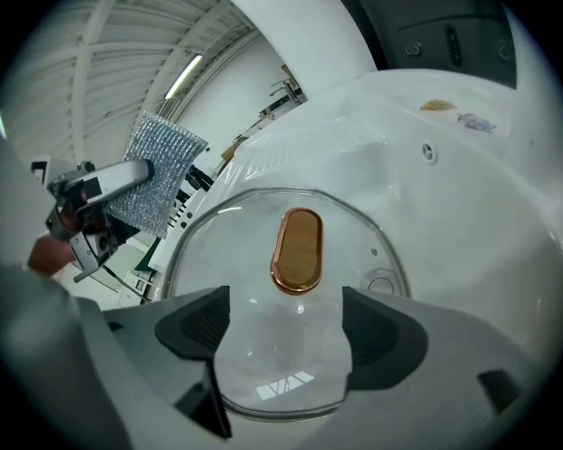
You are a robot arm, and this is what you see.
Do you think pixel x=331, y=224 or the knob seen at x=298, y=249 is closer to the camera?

knob seen at x=298, y=249

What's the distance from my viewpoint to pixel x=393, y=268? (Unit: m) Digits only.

0.161

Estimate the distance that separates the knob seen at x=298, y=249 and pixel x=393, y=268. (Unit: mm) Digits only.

170

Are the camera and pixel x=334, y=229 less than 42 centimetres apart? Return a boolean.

True

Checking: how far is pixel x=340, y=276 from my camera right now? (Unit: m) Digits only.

0.196

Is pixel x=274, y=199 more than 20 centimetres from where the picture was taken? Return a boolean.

True

